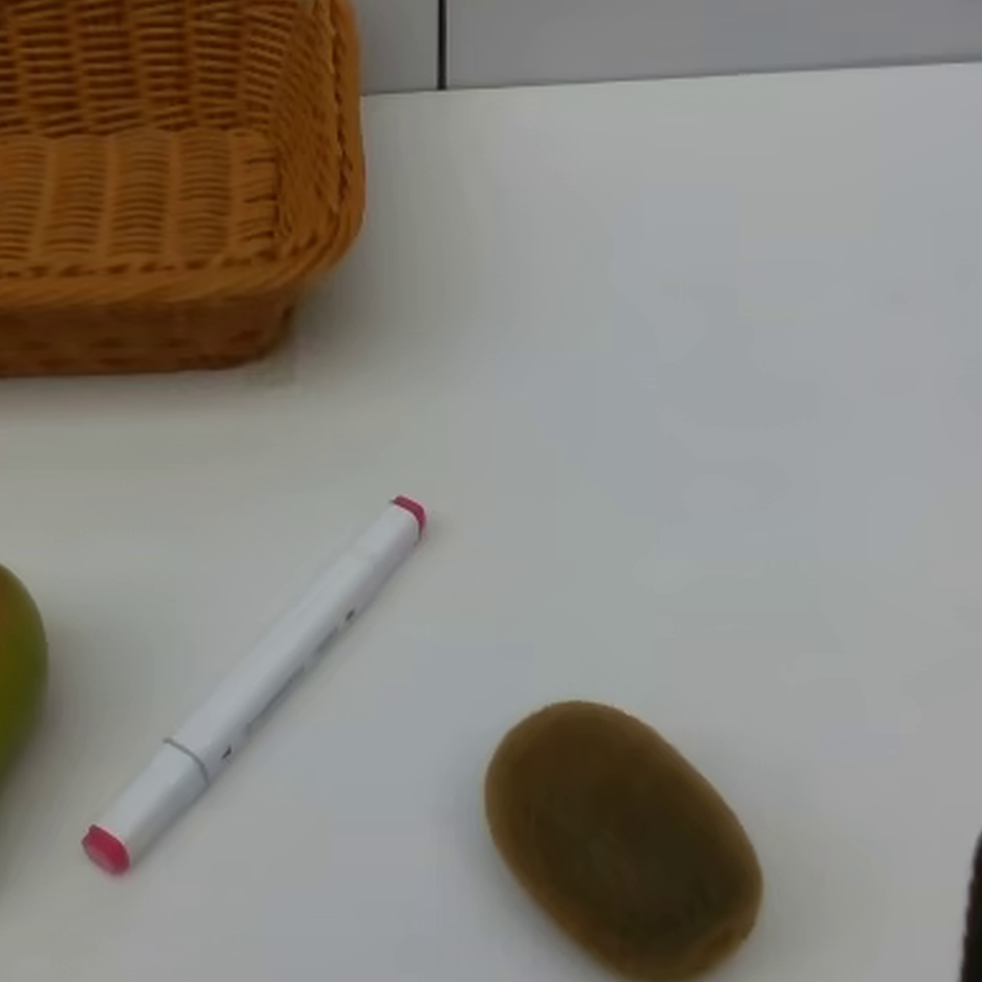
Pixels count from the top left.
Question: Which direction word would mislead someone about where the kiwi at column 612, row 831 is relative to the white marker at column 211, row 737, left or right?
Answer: Left.

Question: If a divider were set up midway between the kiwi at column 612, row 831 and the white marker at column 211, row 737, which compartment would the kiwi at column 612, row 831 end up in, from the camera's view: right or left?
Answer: Right.

